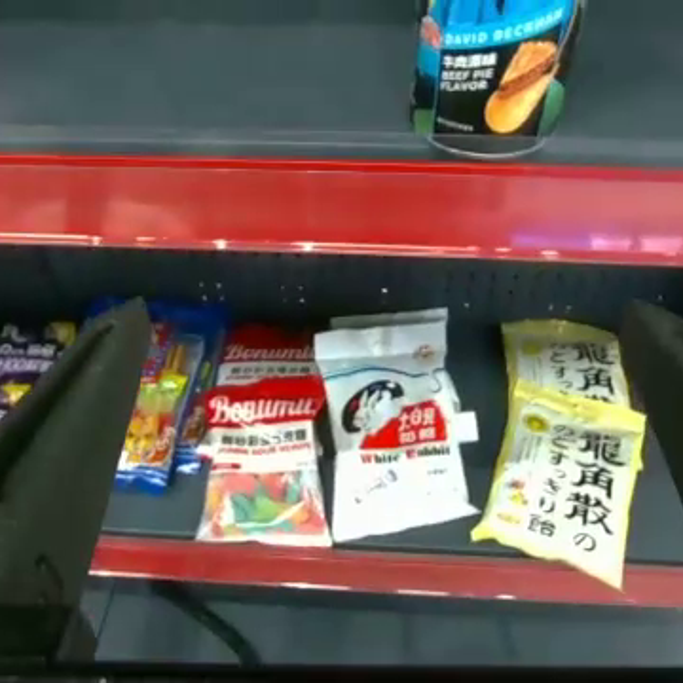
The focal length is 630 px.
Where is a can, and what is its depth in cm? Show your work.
Location: (496, 44)
Edges: (414, 79), (566, 79)
Apparent span = 566 − 414 = 152 px
Physical span ≈ 6.1 cm
Depth = focal length × physical span ÷ apparent span = 630 × 6.1 ÷ 152 = 25.3 cm
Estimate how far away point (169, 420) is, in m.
0.657
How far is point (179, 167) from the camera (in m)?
0.275
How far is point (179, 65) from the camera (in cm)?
33.4
